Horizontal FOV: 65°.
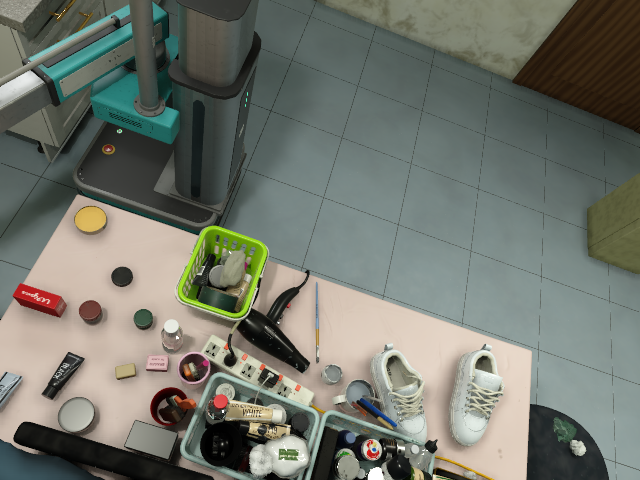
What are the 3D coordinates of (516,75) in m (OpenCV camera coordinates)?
(1.234, -1.033, 3.125)

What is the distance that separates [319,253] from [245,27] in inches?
46.55

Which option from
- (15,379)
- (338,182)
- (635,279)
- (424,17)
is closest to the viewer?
(15,379)

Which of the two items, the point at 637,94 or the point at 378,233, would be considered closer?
the point at 378,233

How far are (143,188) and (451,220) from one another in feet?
4.939

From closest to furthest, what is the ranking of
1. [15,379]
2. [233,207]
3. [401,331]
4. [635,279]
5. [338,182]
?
[15,379], [401,331], [233,207], [338,182], [635,279]

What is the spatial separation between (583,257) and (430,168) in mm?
948

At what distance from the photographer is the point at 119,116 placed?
146.8cm

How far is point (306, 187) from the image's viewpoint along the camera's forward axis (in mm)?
2436

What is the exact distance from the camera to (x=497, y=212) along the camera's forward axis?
266.1cm

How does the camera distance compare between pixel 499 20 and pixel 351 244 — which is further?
pixel 499 20

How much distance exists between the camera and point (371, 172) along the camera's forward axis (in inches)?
101.29

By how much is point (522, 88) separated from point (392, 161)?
3.844 feet

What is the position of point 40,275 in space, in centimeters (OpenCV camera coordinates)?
(-70.8, 9.0, 126.1)

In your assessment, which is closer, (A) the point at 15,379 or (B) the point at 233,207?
(A) the point at 15,379

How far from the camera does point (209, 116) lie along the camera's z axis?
1.480m

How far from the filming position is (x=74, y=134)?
225.7cm

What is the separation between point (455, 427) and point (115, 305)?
3.089 feet

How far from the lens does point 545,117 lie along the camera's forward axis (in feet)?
10.132

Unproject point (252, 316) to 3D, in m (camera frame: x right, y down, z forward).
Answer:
(-0.172, 0.194, 1.265)

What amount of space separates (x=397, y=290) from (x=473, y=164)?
3.086 feet

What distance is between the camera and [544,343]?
237.8 centimetres

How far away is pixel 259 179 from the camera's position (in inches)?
94.12
